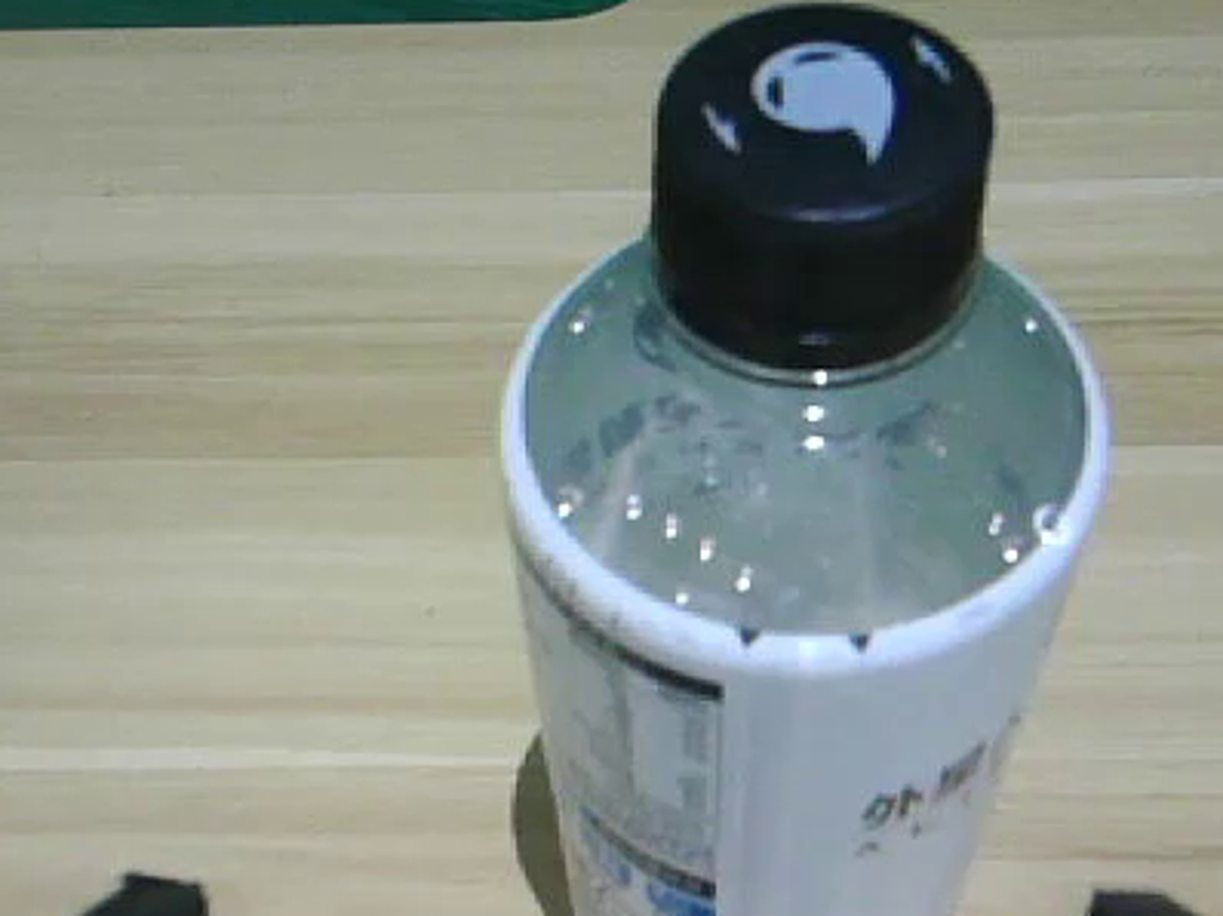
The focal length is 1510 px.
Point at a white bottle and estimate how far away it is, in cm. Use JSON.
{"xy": [800, 640], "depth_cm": 14.4}
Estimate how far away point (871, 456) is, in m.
0.14
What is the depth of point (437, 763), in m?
0.31
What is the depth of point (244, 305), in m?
0.38
